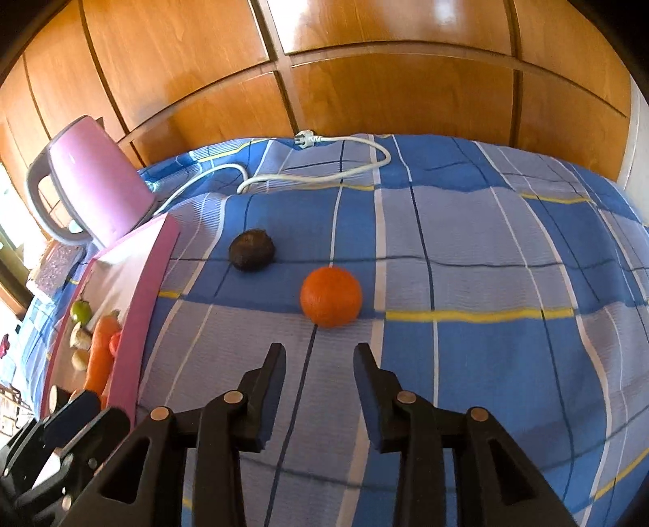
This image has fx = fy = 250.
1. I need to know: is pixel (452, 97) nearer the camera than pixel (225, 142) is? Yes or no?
Yes
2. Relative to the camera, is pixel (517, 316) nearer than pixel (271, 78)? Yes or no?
Yes
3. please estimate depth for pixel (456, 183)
About 0.226 m
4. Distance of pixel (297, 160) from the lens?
About 0.309 m
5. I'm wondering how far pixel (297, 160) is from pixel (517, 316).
About 0.308 m
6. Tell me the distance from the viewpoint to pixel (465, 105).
About 0.265 m
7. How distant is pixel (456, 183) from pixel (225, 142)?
About 0.384 m
